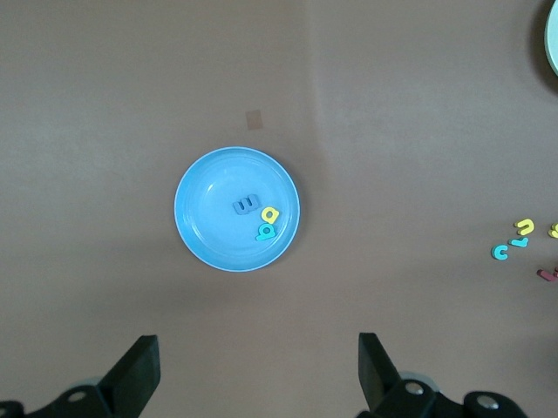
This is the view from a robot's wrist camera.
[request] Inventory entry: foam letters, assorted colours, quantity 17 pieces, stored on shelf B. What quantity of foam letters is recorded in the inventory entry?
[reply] 17 pieces
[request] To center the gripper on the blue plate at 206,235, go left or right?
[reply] left
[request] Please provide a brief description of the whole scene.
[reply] A blue plate holding three small letter-shaped pieces rests on a plain greyish-brown surface. More colourful pieces lie near the right edge, and part of a pale turquoise object is visible in the upper right corner. Two dark gripper parts extend into view from the bottom.
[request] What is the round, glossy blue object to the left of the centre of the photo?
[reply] It is a blue plate.
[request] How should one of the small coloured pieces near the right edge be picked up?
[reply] It should be gripped gently by its sides with the fingertips brought close to the surface, as the piece is thin and lies nearly flat.
